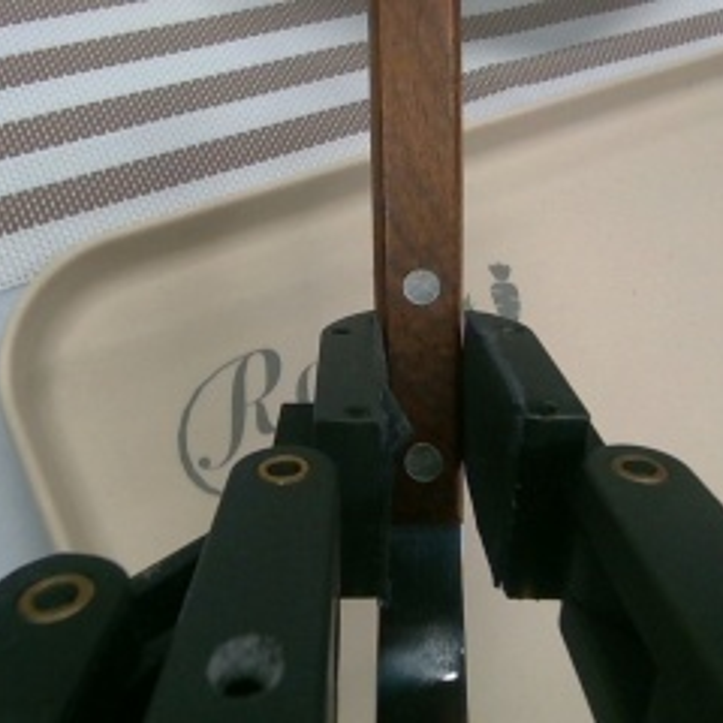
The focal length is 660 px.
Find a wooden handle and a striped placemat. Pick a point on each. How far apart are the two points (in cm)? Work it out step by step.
Wooden handle: pixel (414, 37), depth: about 9.4 cm
Striped placemat: pixel (19, 125), depth: about 17.5 cm
Difference in the image plane: about 10.1 cm
Depth difference = 17.5 - 9.4 = 8.1 cm
Straight-line distance = sqrt(difference in the image plane^2 + depth difference^2) = sqrt(10.1^2 + 8.1^2) = 12.9 cm
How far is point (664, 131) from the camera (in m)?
0.221
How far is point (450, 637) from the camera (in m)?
0.091
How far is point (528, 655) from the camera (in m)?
0.147
